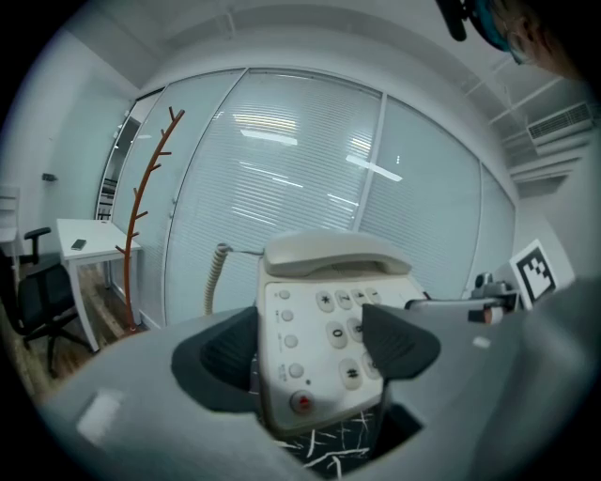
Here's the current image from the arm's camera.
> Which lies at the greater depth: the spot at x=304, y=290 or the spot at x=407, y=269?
That's the spot at x=407, y=269.
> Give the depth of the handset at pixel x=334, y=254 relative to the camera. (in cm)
It's about 10.9 centimeters away.
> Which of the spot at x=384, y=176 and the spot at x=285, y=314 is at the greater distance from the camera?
The spot at x=384, y=176 sits farther back.
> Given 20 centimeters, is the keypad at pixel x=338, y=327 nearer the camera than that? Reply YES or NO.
YES
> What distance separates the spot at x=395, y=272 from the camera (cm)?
It's about 12.7 centimeters away.
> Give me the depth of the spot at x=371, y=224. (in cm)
It's 77.8 centimeters away.
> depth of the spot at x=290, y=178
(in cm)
Roughly 76.9 centimeters from the viewpoint.
